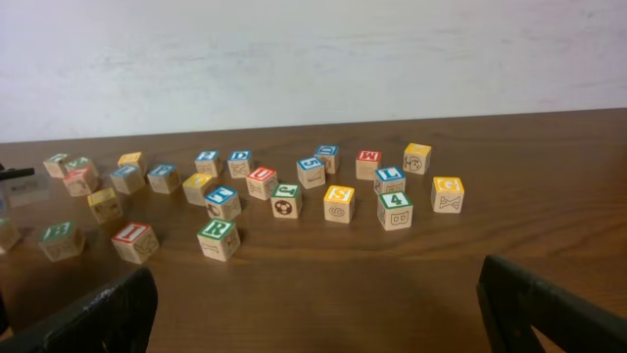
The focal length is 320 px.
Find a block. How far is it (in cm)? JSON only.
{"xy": [135, 241], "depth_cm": 32.7}
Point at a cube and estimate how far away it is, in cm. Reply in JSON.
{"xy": [447, 190], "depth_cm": 35.5}
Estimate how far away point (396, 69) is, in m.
0.557
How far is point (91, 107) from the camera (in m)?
0.629
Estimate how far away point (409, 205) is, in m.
0.338
